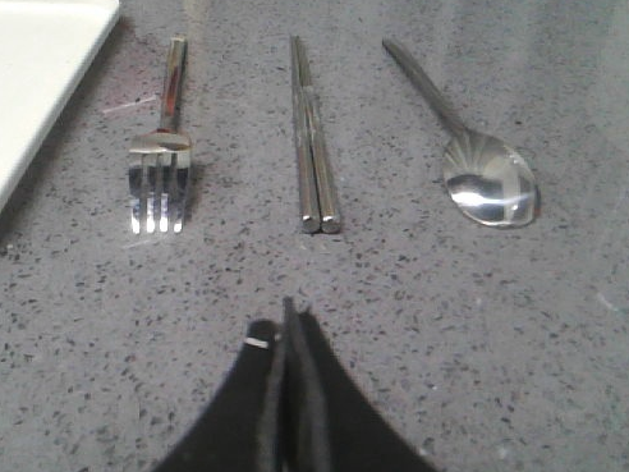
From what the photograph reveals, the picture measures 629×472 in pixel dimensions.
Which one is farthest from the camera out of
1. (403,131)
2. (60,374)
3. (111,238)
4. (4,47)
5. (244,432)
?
(4,47)

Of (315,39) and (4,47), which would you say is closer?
(4,47)

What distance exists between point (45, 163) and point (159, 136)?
0.053 m

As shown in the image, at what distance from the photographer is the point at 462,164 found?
0.886 feet

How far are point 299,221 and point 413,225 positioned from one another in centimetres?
4.2

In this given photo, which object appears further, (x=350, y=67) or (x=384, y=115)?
(x=350, y=67)

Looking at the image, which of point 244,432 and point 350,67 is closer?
point 244,432

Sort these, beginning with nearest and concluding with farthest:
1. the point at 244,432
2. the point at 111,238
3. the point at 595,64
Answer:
the point at 244,432
the point at 111,238
the point at 595,64

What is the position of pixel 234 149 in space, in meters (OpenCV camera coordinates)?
(-0.035, -0.038, 0.269)

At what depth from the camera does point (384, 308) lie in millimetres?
199

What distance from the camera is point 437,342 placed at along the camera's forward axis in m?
0.190

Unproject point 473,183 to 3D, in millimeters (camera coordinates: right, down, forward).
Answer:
(64, -21, 257)

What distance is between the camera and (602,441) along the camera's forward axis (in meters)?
0.168

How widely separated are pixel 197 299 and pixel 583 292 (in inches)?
4.89

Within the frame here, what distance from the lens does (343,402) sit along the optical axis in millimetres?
85

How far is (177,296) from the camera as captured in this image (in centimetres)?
19.7

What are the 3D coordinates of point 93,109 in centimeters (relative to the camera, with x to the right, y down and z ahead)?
(-10.4, -6.0, 28.9)

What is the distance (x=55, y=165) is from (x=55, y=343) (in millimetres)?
98

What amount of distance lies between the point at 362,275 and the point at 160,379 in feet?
0.243

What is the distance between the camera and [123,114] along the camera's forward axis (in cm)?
28.8

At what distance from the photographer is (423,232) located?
232 mm

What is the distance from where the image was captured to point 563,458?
164 millimetres

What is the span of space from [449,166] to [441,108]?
5.0cm
